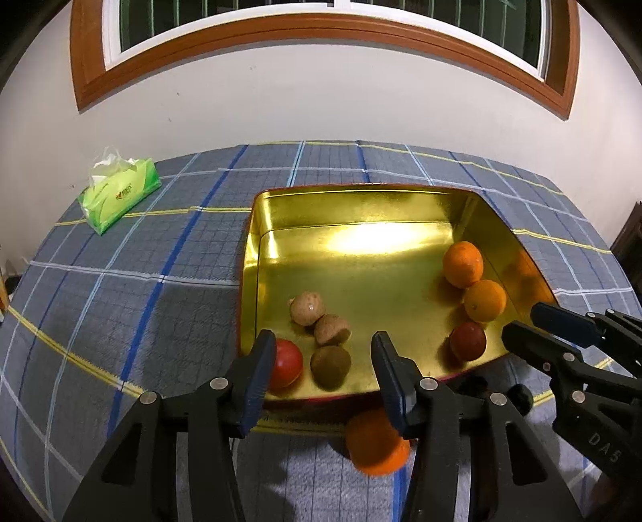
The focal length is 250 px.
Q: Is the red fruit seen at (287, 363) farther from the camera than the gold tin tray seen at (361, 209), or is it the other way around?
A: the gold tin tray
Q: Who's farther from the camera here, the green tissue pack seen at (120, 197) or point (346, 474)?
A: the green tissue pack seen at (120, 197)
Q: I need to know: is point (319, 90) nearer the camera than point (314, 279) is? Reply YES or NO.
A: NO
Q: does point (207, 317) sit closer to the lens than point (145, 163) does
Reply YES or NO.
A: YES
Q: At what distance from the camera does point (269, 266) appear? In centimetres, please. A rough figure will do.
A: 21cm
